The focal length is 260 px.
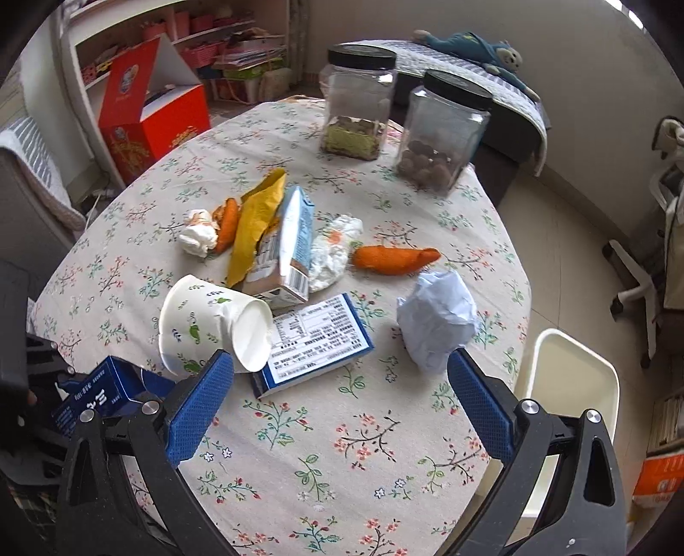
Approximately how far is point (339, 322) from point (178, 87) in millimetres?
906

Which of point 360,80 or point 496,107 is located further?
point 496,107

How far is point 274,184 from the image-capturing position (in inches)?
10.13

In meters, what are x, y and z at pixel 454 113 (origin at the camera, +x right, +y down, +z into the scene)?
(0.127, -0.188, 0.236)

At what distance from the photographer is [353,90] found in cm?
27.3

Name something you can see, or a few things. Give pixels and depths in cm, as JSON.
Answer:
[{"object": "flat white-and-blue box", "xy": [313, 344], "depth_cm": 20.4}]

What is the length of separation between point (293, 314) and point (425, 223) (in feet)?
0.64

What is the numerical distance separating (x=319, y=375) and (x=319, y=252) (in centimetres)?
10.9

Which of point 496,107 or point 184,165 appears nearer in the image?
point 184,165

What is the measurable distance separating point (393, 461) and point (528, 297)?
0.24 m

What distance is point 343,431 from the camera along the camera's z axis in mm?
186

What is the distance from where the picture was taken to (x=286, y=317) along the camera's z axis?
215mm

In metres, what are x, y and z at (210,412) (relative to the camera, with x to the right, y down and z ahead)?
(-0.050, 0.050, 0.081)

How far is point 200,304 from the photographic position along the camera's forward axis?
16.6 cm

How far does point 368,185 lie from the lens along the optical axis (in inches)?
12.97

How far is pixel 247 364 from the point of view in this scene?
0.16 m

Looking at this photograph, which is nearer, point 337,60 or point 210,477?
point 210,477

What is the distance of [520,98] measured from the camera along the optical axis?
37.7 centimetres
